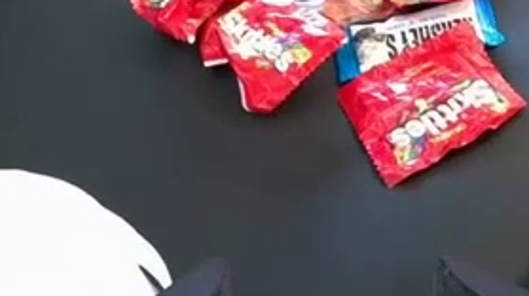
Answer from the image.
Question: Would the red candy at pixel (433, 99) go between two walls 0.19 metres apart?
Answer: yes

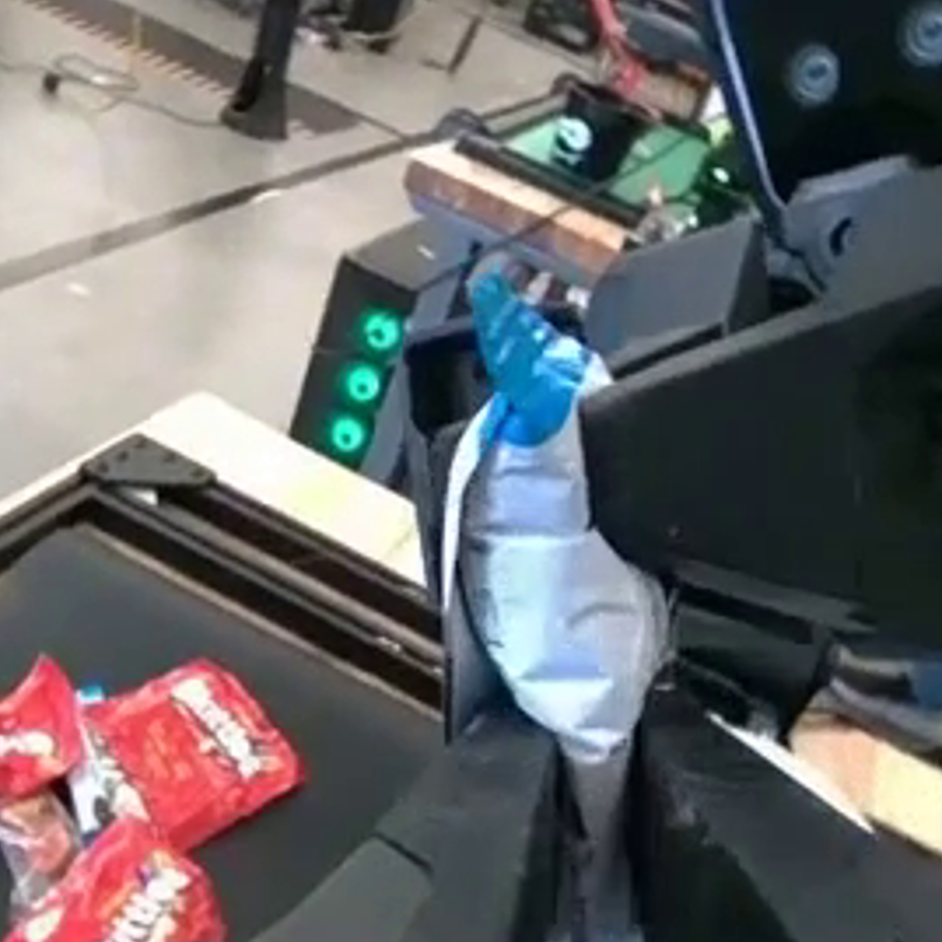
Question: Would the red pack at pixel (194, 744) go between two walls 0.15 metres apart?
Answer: yes

